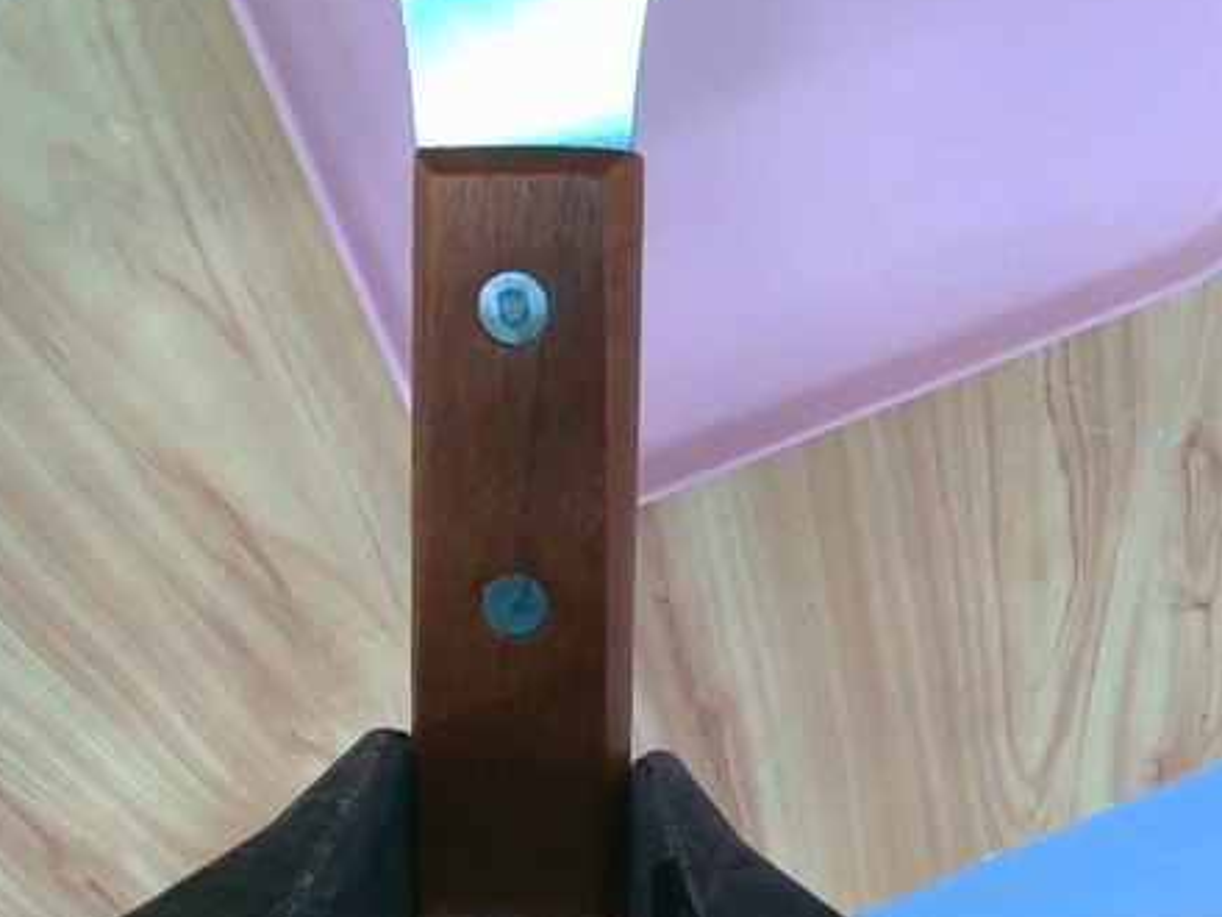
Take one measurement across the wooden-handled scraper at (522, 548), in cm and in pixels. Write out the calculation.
Actual span ~ 2.3 cm
Edge pixels: (415, 548), (634, 548)
Span in pixels = 634 - 415 = 219 px
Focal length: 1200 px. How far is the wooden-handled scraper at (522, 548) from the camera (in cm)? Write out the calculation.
Distance = focal length * actual span / span in pixels = 1200 * 2.3 / 219 = 12.6 cm
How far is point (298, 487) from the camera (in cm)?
27.5
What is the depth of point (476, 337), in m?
0.119
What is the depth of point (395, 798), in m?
0.128
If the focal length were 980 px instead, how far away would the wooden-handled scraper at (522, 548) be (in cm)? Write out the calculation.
Distance = focal length * actual span / span in pixels = 980 * 2.3 / 219 = 10.3 cm
